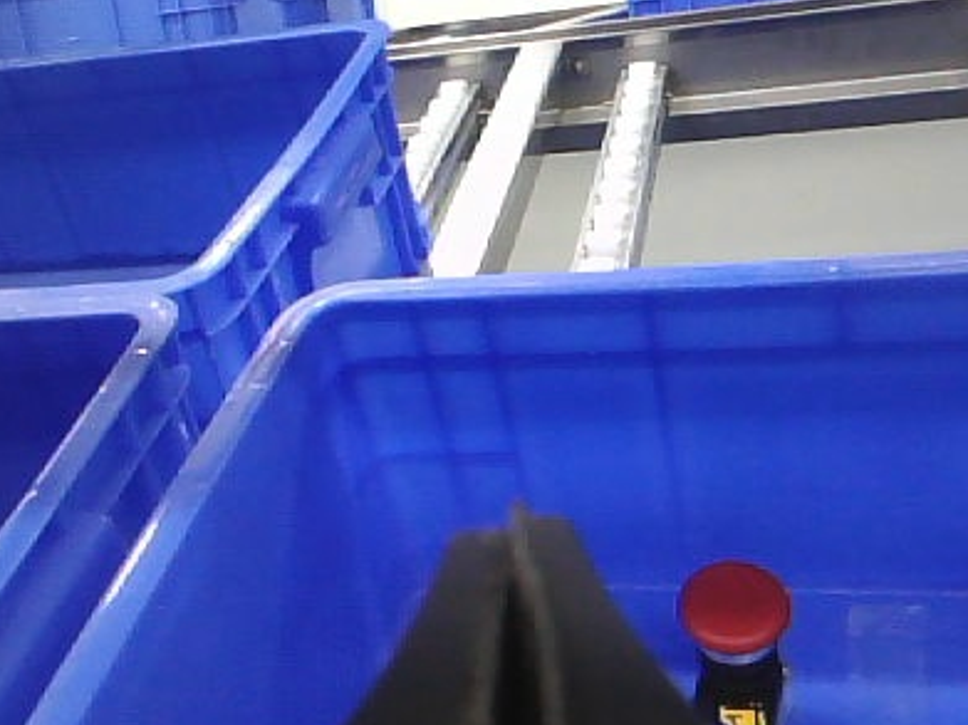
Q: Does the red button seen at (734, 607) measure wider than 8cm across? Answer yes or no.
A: No
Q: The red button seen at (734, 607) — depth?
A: 42.7cm
